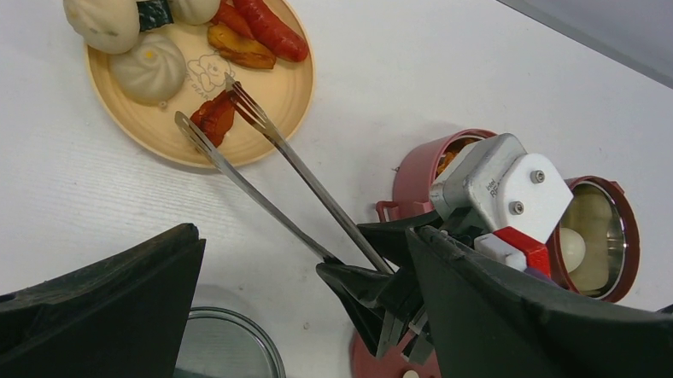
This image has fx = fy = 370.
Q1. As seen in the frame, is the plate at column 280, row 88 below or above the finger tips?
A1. above

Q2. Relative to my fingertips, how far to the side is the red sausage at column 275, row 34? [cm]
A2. 4.0 centimeters to the left

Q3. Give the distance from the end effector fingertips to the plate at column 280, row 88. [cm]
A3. 25.8 centimeters

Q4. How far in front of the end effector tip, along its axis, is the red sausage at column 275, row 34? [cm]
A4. 25.3 centimeters

